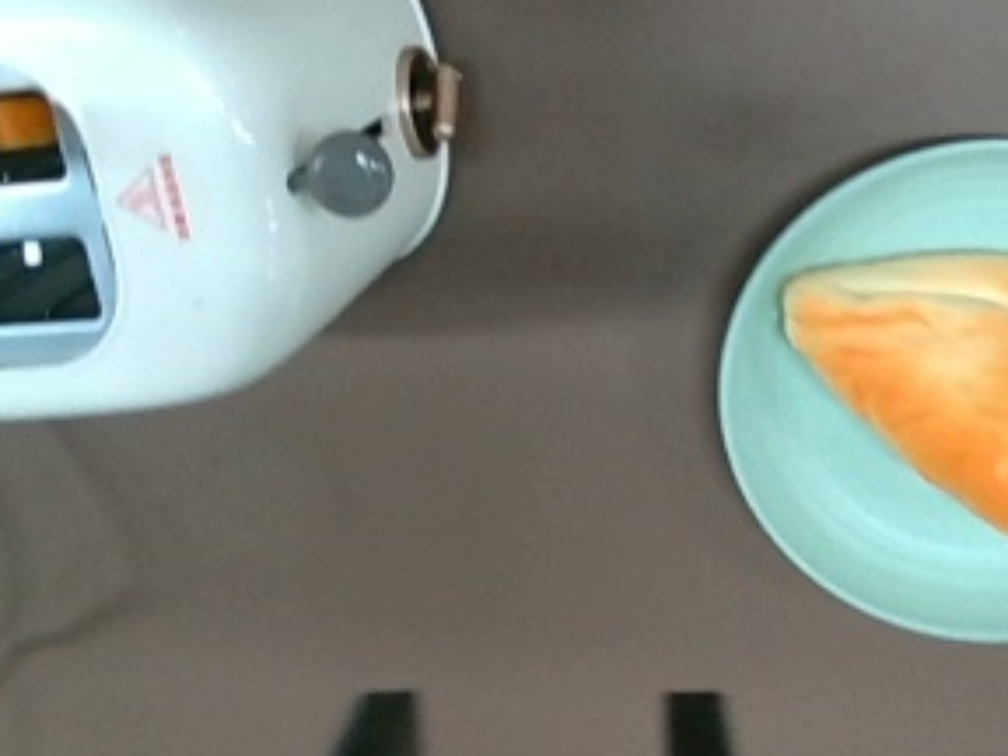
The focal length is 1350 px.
Tell me how far into the scene the toaster located at column 215, row 96 sits, measured from the camera. Report lengths in centimetres. Round it.
36

Is the button located at column 337, row 166's width under 1 cm? Return a boolean.
False

